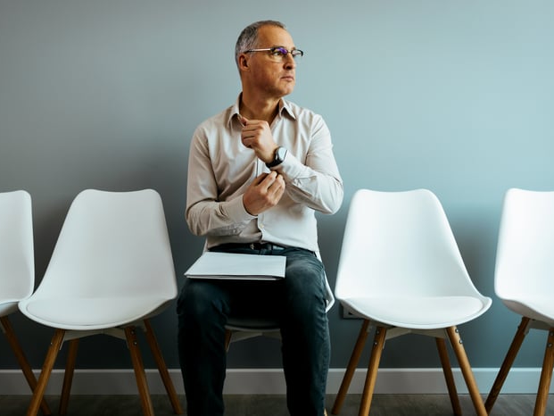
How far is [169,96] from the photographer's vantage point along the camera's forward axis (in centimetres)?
212

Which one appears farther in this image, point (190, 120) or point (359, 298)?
point (190, 120)

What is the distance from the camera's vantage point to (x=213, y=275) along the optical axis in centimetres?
129

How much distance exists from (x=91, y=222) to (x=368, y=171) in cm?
116

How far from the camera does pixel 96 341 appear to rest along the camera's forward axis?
6.99 ft

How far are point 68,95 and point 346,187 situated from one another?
4.14ft

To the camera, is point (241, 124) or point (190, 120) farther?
point (190, 120)

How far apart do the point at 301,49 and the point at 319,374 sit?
4.49ft

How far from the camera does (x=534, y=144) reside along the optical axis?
2.12 meters

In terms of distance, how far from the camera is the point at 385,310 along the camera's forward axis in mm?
1527

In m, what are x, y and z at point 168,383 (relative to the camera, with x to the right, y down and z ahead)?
(-0.41, 0.67, 1.87)

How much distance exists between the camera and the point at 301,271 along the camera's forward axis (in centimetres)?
138

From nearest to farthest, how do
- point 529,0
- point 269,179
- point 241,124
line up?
point 269,179
point 241,124
point 529,0

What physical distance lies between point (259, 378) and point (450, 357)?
824 millimetres

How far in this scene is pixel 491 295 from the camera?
6.97ft

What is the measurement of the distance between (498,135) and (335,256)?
868 millimetres

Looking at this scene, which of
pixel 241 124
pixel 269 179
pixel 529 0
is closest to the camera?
pixel 269 179

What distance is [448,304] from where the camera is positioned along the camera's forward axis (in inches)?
62.3

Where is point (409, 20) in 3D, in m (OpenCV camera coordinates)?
(0.56, -0.79, 2.09)

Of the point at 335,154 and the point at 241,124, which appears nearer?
the point at 241,124

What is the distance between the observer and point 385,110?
2.11 meters

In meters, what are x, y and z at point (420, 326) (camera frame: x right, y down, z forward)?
(0.42, 0.35, 1.45)

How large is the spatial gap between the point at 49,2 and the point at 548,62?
2.14 meters
